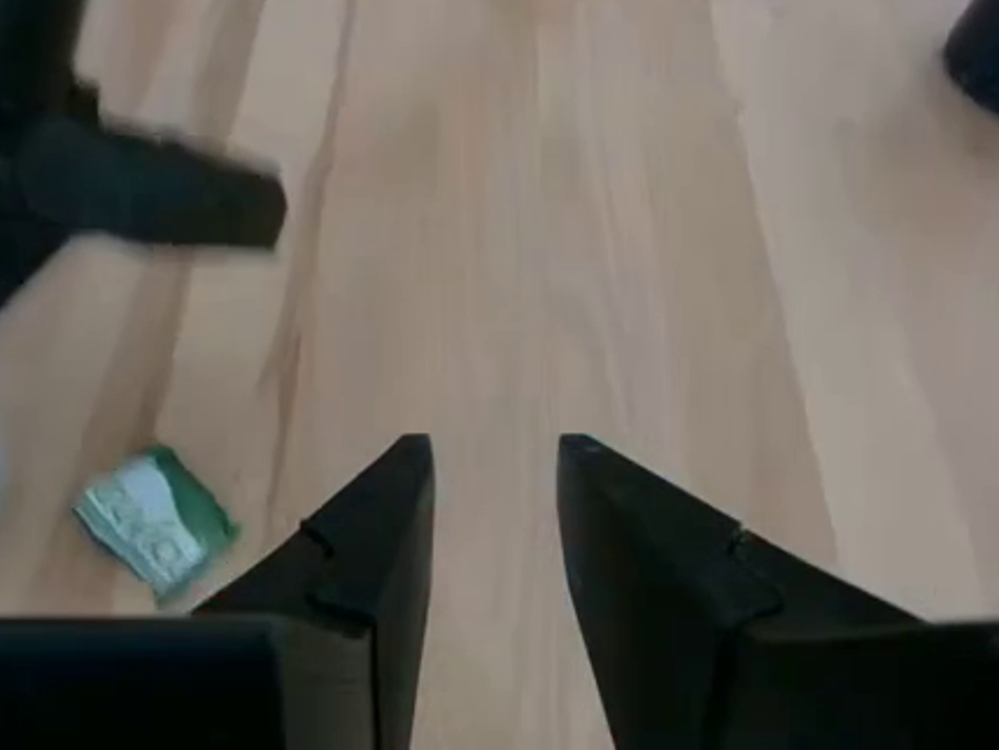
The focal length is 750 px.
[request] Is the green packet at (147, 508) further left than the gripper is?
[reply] yes
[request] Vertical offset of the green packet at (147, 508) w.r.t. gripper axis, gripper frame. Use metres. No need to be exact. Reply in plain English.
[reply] Shift 0.08m down to line up.
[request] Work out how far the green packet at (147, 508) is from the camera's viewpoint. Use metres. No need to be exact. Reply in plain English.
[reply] Roughly 0.24m.
